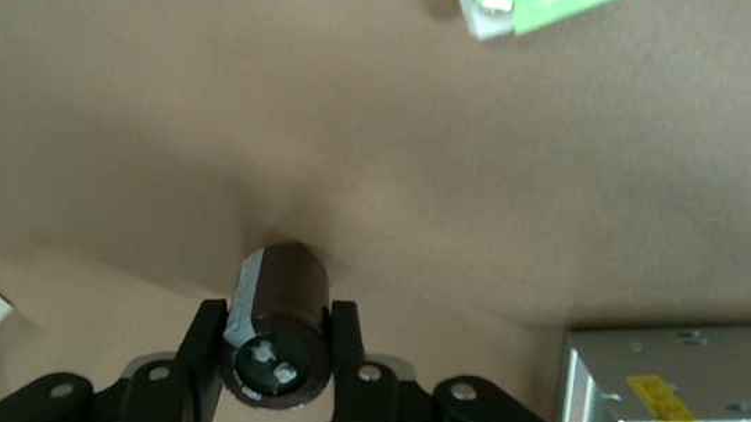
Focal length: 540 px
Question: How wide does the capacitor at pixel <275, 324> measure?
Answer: 1.1 inches.

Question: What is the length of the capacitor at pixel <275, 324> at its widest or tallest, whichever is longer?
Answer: 1.9 inches.

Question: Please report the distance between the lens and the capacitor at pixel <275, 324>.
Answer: 5.4 inches.

